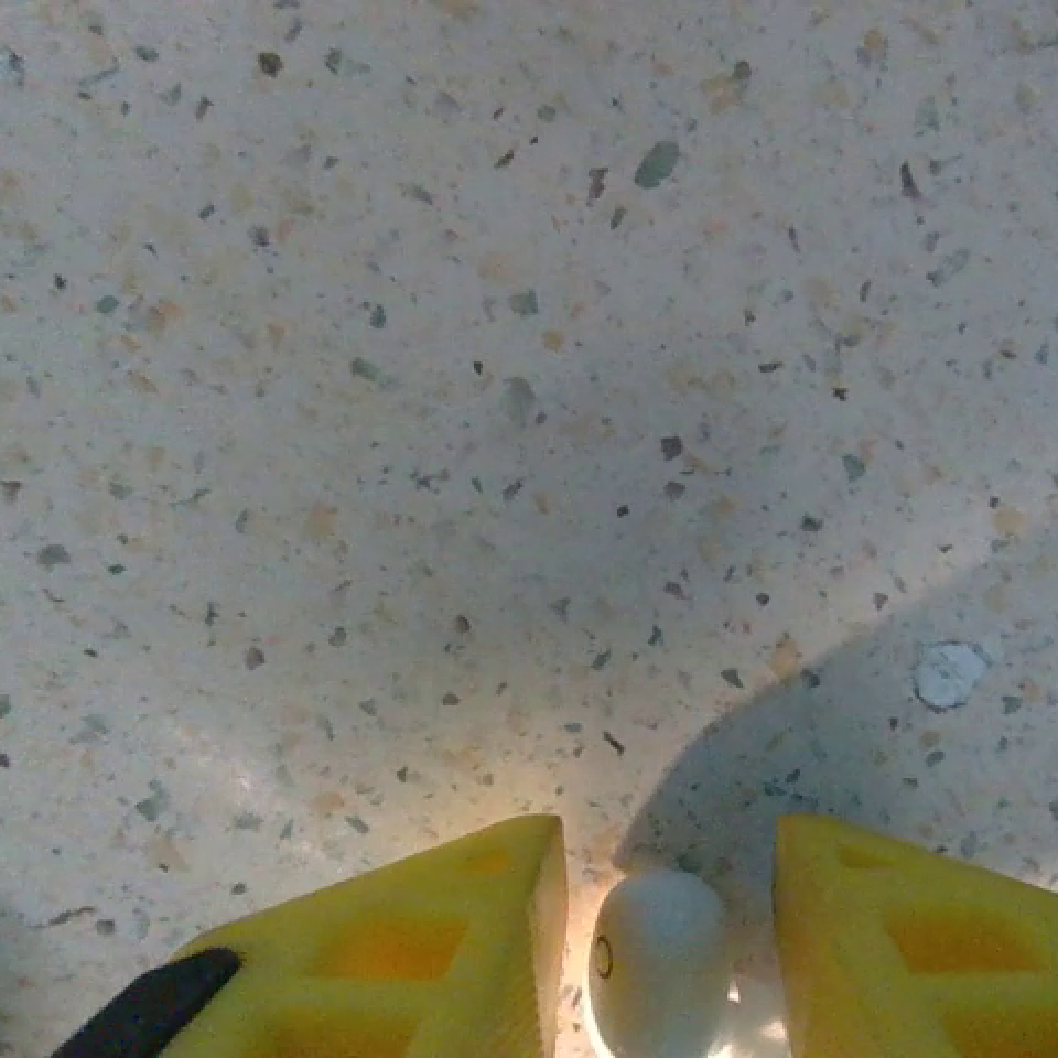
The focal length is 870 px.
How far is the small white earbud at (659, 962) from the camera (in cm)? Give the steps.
Real size ≈ 1.5 cm
Edges: (591, 962), (730, 962)
Size in pixels = 730 - 591 = 139 px
Depth = focal length * real size / size in pixels = 870 * 1.5 / 139 = 9.4 cm
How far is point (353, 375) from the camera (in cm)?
9.2
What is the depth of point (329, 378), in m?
0.092
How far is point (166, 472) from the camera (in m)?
0.093
